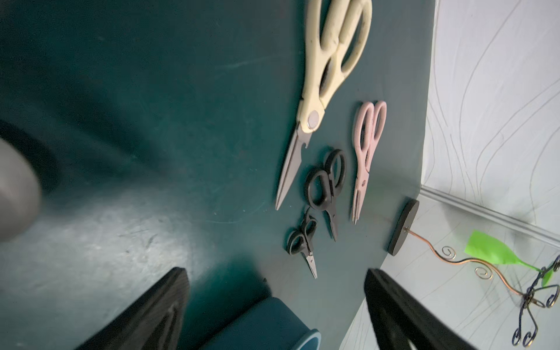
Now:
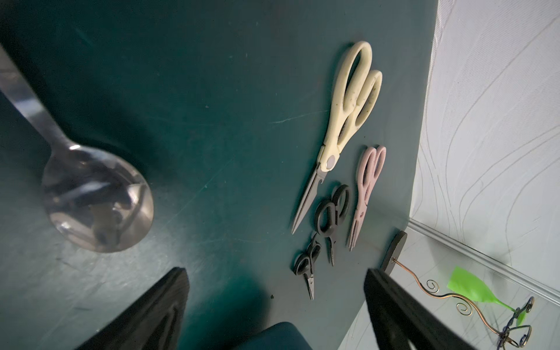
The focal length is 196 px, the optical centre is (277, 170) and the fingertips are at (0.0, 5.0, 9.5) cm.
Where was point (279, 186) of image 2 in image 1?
[249, 153]
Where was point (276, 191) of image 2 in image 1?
[245, 160]
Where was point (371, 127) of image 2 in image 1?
[366, 79]
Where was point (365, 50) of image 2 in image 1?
out of view
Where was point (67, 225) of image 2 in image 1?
out of view
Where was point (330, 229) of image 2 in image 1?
[326, 201]
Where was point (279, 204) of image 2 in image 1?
[255, 175]
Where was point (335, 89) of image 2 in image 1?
[307, 19]
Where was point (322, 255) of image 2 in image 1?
[321, 230]
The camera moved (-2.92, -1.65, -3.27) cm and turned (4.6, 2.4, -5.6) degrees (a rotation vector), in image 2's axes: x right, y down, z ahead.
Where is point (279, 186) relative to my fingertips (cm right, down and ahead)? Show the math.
Same point in image 1: (249, 153)
Lens distortion: small
Without the rotation = (249, 153) rotated by (-4.6, -2.4, 5.6) degrees = (242, 166)
Shift in x = 242 - 279 = -37 px
Pixels from centre = 242 - 277 = -35 px
Depth = (focal length * move right - pixels from centre * move ahead) / shift = (196 * (-2.92) - (-35) * (-3.27)) / (-37) = (-572.32 - 114.45) / (-37) = -686.77 / (-37) = 18.6 cm
Right of the camera = (x - centre x) * depth / focal length = (279 - 277) * 18.6 / 196 = 0.2 cm
Down from the camera = (y - centre y) * depth / focal length = (186 - 170) * 18.6 / 196 = 1.5 cm
From the fingertips = (right, down, depth) - fingertips = (0.2, 1.5, 18.6) - (0.0, 5.0, 9.5) = (0.2, -3.5, 9.1) cm
Between the fingers? no
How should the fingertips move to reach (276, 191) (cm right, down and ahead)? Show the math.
Same point in image 1: (245, 160)
Lens distortion: small
Without the rotation = (245, 160) rotated by (-4.6, -2.4, 5.6) degrees = (237, 172)
Shift in x = 237 - 276 = -39 px
Pixels from centre = 237 - 277 = -40 px
Depth = (focal length * move right - pixels from centre * move ahead) / shift = (196 * (-2.92) - (-40) * (-3.27)) / (-39) = (-572.32 - 130.8) / (-39) = -703.12 / (-39) = 18.0 cm
Right of the camera = (x - centre x) * depth / focal length = (276 - 277) * 18.0 / 196 = -0.1 cm
Down from the camera = (y - centre y) * depth / focal length = (191 - 170) * 18.0 / 196 = 1.9 cm
From the fingertips = (right, down, depth) - fingertips = (-0.1, 1.9, 18.0) - (0.0, 5.0, 9.5) = (-0.1, -3.1, 8.5) cm
Between the fingers? no
